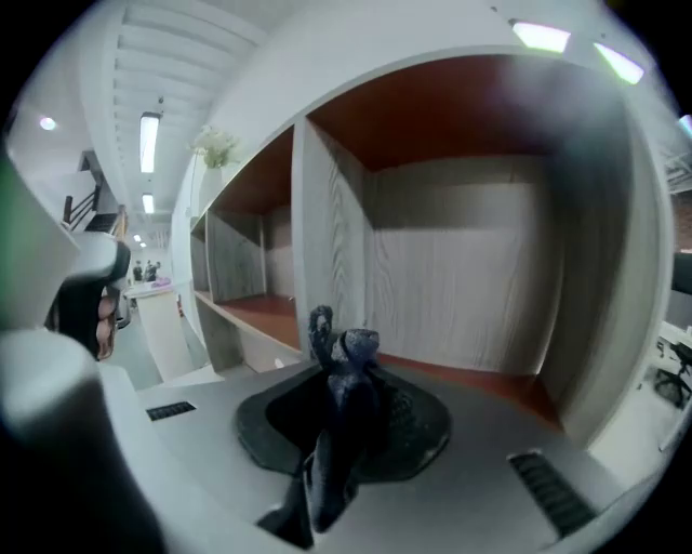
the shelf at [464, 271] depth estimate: 17.3 cm
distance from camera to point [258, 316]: 22.5 cm
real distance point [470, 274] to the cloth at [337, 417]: 19.8 cm
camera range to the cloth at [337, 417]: 8.1 cm
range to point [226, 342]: 52.5 cm
